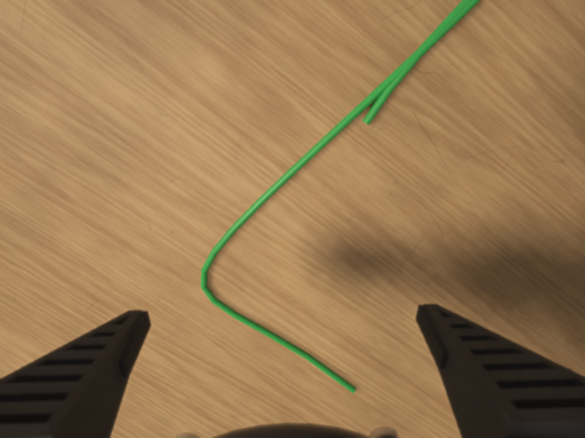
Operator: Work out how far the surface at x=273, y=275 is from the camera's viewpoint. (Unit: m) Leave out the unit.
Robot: 0.200
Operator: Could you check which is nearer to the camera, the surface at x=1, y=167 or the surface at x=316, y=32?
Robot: surface at x=316, y=32
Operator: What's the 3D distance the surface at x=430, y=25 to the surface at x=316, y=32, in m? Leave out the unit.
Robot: 0.047
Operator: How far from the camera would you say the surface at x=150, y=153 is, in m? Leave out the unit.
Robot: 0.181
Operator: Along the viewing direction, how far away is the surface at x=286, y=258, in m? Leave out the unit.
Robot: 0.196
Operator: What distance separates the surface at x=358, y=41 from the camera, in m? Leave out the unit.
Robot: 0.156
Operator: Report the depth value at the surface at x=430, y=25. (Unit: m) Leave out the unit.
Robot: 0.152
